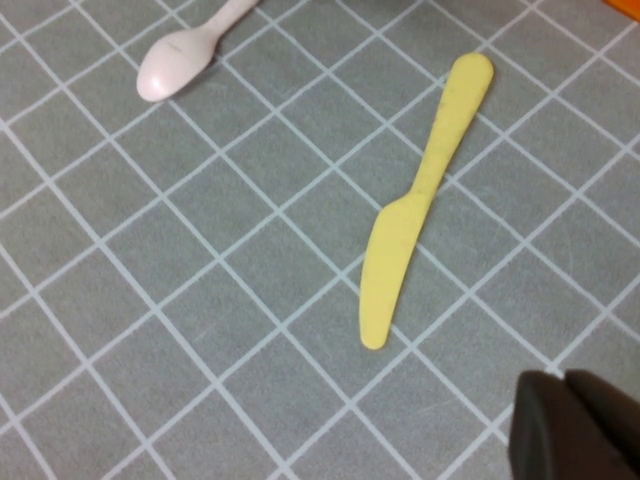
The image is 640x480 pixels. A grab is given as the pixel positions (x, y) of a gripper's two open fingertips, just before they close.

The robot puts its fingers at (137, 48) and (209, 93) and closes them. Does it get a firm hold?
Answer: Yes

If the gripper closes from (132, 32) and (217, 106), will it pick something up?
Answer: Yes

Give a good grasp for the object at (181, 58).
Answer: [[144, 44], [205, 91]]

